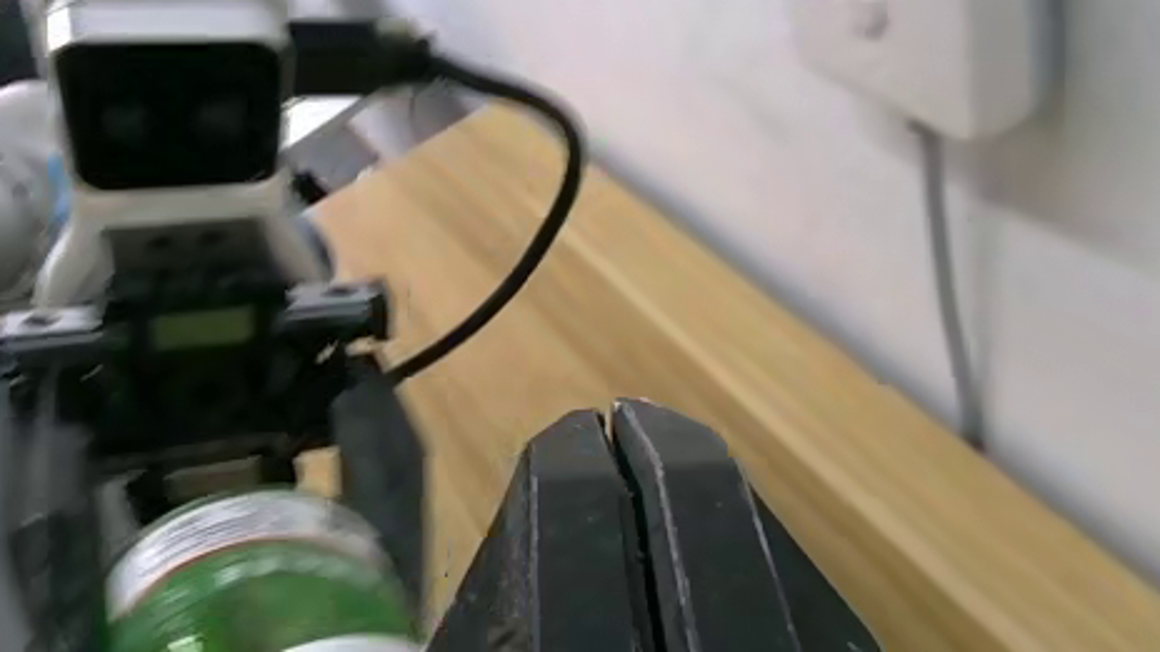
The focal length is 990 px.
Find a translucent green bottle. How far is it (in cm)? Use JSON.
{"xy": [236, 580], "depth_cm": 13.7}
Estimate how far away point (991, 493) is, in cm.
38.9
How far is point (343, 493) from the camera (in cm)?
18.0
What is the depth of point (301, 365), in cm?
21.3
